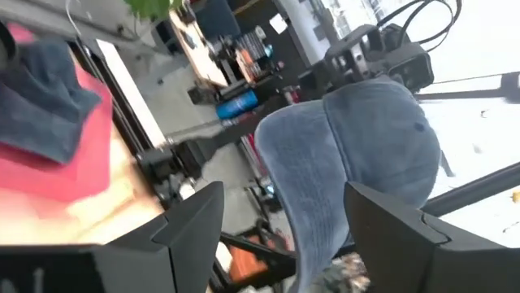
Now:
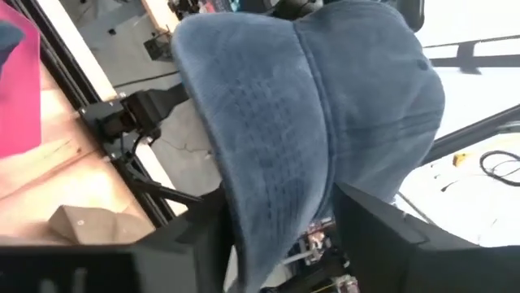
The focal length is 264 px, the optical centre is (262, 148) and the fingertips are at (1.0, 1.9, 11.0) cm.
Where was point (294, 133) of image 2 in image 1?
[325, 189]
